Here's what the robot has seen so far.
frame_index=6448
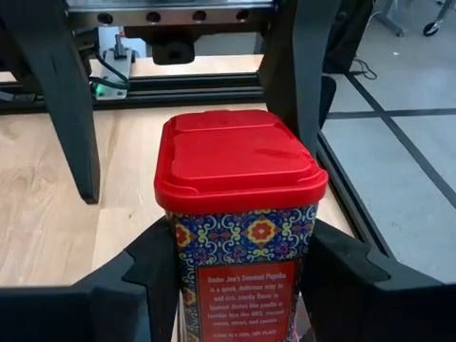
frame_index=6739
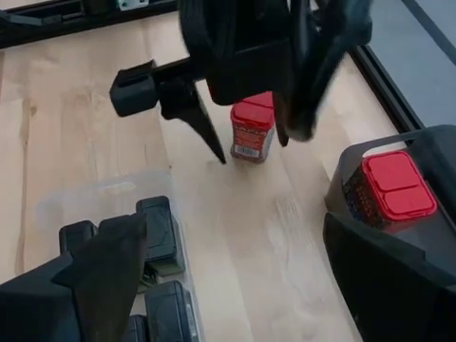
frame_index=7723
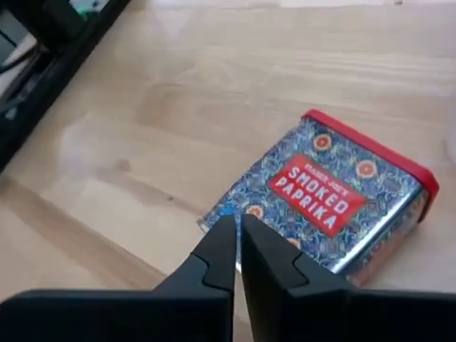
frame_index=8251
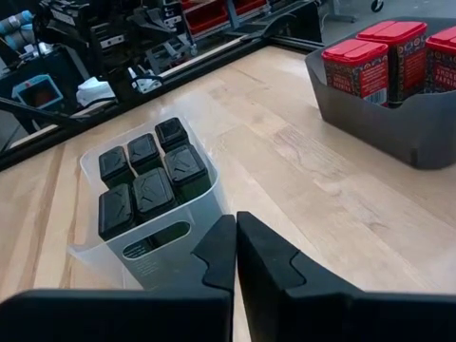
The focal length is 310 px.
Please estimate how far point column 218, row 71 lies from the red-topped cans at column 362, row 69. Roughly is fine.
0.45 m
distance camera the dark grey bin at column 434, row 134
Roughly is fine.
0.27 m
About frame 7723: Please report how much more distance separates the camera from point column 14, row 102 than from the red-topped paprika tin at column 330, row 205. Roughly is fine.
0.17 m
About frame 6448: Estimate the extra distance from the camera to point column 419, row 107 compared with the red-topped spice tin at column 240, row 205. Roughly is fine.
2.10 m
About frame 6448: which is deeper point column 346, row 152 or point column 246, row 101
Point column 346, row 152
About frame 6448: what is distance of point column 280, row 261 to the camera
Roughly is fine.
0.09 m
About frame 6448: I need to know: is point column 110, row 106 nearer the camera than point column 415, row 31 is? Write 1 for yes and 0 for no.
1
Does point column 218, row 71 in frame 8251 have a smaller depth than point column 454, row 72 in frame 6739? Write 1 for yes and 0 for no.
1
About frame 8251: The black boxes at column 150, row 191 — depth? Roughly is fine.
0.25 m
